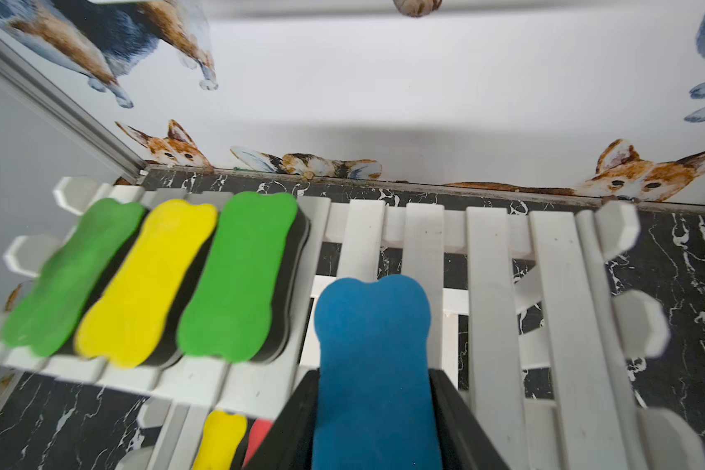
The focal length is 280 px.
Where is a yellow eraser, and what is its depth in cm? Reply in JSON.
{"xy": [122, 326], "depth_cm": 11.5}
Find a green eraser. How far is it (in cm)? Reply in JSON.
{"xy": [235, 319], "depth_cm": 11.2}
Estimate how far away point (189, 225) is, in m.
0.14
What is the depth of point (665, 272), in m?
0.38
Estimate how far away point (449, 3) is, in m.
0.28
